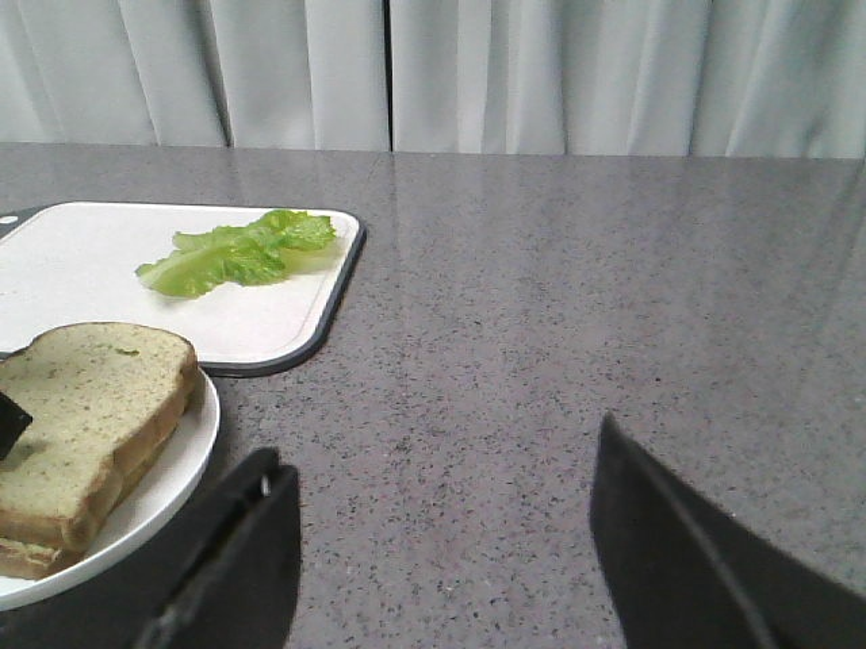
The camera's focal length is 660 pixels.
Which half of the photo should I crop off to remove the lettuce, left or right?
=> Left
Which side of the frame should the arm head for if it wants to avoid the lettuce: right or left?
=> Right
